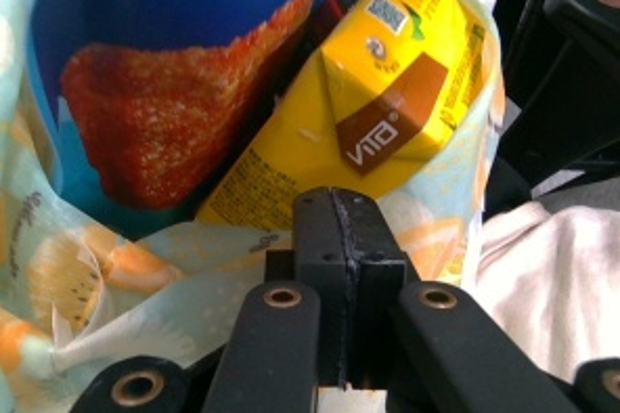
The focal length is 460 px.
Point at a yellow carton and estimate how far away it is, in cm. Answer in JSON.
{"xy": [367, 118], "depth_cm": 10.2}
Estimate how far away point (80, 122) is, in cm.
10.5
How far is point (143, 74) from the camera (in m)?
0.09
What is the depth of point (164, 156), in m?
0.12
